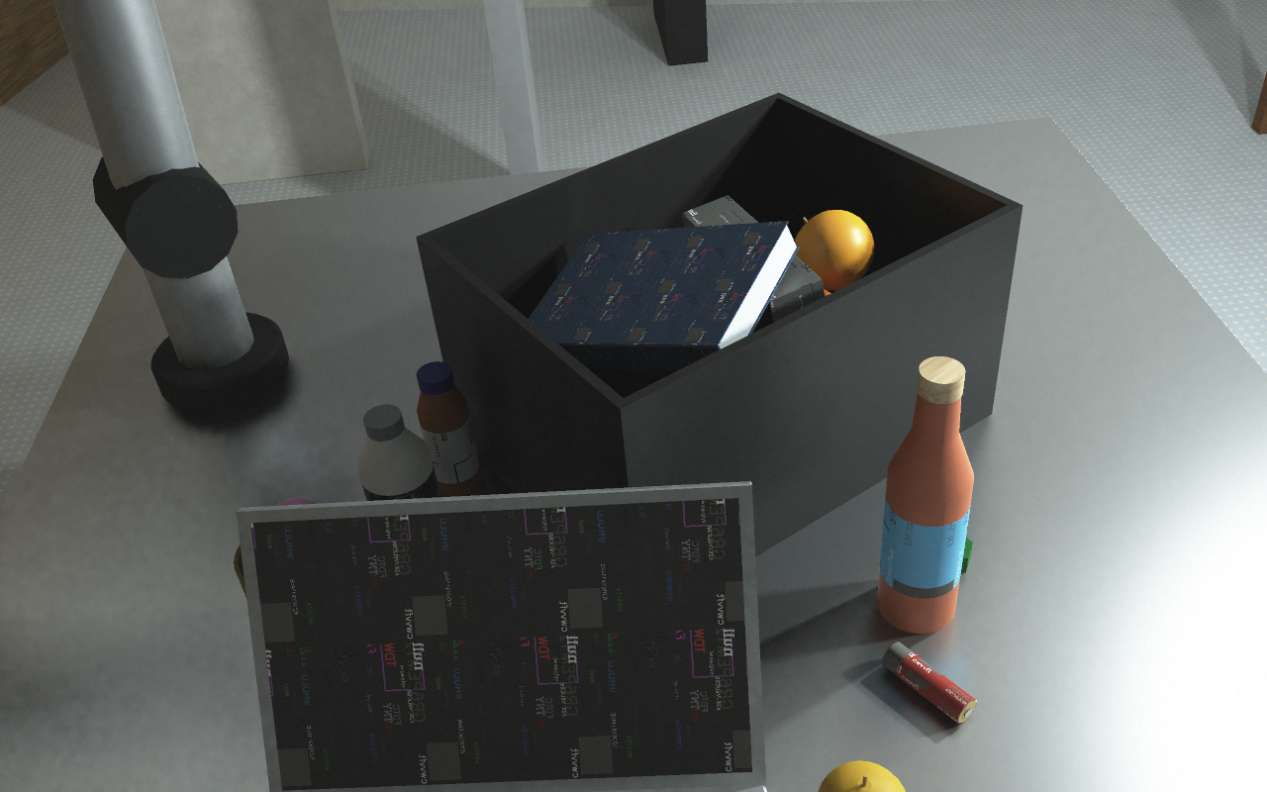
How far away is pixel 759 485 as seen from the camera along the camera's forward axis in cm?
93.3

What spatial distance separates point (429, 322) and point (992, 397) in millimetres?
591

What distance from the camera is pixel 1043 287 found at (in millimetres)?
1250

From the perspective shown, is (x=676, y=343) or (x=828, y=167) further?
(x=828, y=167)

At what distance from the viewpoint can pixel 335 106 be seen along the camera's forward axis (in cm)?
313.8

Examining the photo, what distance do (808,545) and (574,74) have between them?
2914 mm

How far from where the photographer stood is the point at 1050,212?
1367 millimetres

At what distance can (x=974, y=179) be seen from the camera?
4.719 feet

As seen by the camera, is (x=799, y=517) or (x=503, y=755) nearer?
(x=503, y=755)

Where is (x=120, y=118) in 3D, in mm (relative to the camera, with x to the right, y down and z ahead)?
(-442, -239, 1021)

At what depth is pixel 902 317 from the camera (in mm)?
937

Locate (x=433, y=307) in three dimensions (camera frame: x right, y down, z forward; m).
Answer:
(-0.175, -0.077, 1.034)

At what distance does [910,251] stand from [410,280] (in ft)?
1.886

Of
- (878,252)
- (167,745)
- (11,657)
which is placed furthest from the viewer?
(878,252)

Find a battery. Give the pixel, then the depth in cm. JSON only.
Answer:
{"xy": [928, 682], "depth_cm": 84.6}

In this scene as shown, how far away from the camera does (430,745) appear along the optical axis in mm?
804

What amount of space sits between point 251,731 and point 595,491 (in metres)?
0.337

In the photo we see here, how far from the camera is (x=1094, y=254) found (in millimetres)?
1292
